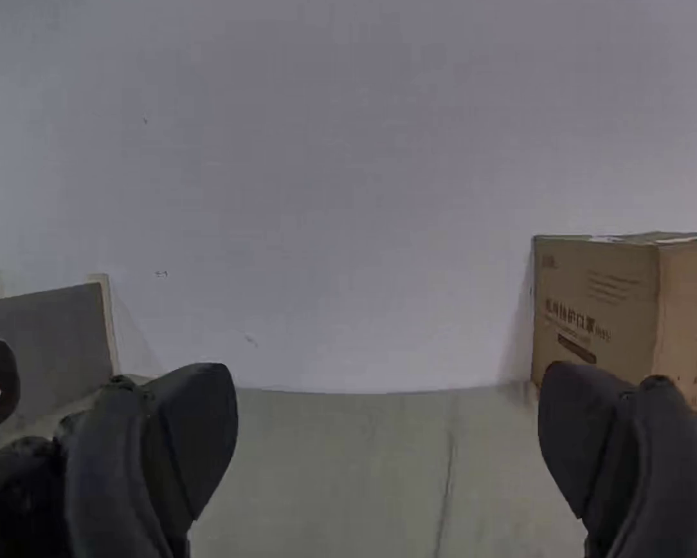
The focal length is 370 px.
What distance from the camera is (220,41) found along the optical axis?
1.098 metres

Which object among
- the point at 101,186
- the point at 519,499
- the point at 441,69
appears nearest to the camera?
the point at 519,499

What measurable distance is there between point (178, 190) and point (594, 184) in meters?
1.476

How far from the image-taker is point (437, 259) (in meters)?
1.156

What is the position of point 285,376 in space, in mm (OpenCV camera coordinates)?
(-221, 341, 1249)

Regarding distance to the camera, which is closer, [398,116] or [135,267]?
[398,116]

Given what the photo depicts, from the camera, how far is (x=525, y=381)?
46.40 inches

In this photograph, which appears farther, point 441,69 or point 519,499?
point 441,69

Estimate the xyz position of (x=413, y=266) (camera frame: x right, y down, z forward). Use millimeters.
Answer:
(209, -37, 1166)

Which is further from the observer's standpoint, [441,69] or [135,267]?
[135,267]

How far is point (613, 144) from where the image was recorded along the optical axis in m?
1.013

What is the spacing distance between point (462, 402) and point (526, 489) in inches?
18.10

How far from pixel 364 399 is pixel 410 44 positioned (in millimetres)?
1202

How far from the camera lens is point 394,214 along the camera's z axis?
1.146 m

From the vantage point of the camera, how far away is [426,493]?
683 mm

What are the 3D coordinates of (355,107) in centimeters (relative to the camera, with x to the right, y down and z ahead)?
(1.5, -55.5, 110.2)

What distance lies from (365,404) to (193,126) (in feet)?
3.618

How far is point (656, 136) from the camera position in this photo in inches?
38.33

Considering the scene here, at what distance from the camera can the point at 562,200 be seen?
107.8cm

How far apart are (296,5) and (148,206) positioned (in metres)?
0.914

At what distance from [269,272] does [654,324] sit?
3.542ft

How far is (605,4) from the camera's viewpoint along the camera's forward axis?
89.6 centimetres

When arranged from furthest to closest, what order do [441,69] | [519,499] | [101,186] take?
[101,186] > [441,69] > [519,499]
